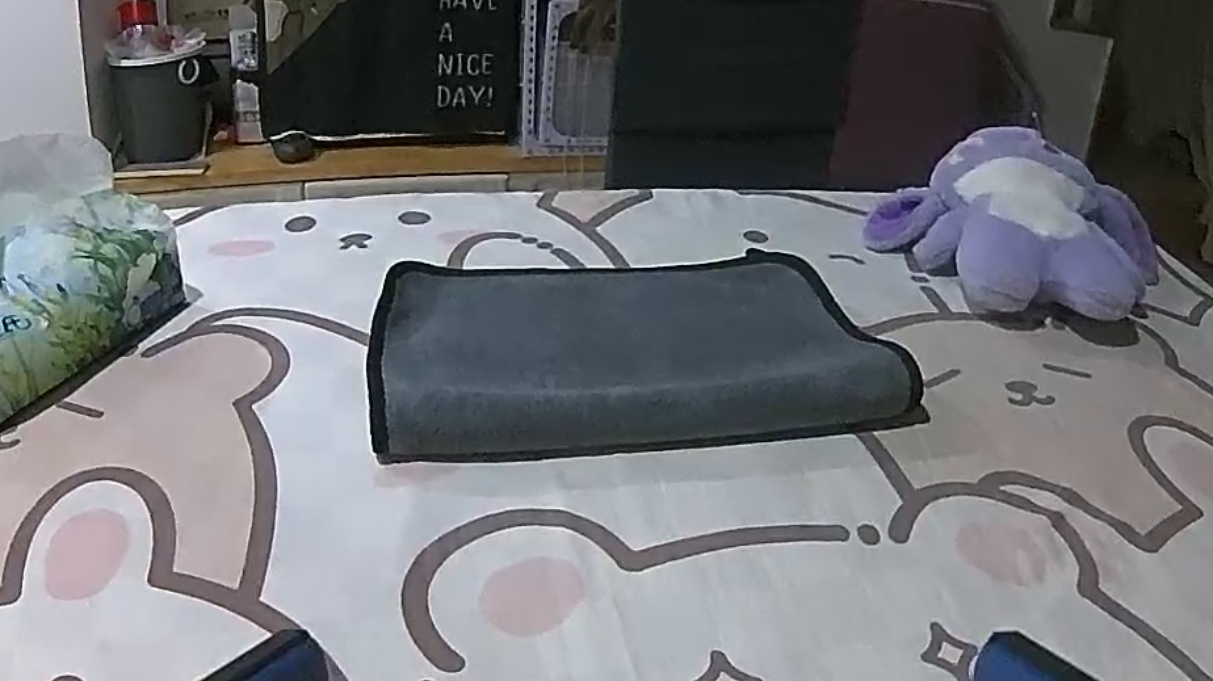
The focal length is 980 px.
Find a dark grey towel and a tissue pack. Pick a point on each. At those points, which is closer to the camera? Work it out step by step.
Dark grey towel: pixel (735, 350), depth ≈ 58.1 cm
Tissue pack: pixel (58, 268), depth ≈ 48.7 cm
Depths: 48.7 < 58.1
Closer to the camera: tissue pack
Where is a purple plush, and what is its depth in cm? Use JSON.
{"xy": [1014, 215], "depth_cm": 68.1}
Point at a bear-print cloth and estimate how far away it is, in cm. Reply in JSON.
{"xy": [685, 677], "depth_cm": 38.7}
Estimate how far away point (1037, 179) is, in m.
0.716
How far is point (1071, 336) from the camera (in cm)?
67.1
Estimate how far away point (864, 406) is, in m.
0.536
